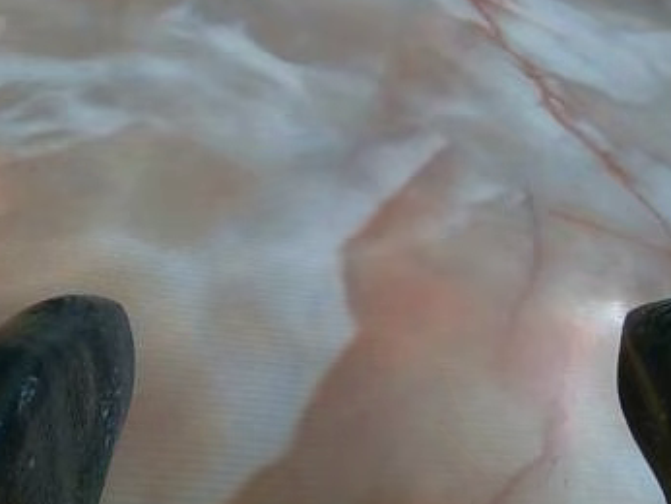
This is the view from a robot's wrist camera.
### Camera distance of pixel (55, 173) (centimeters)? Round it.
16cm.

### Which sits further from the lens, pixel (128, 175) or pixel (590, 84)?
Pixel (590, 84).

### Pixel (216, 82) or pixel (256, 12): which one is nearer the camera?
Pixel (216, 82).

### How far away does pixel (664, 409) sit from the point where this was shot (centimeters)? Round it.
9cm.

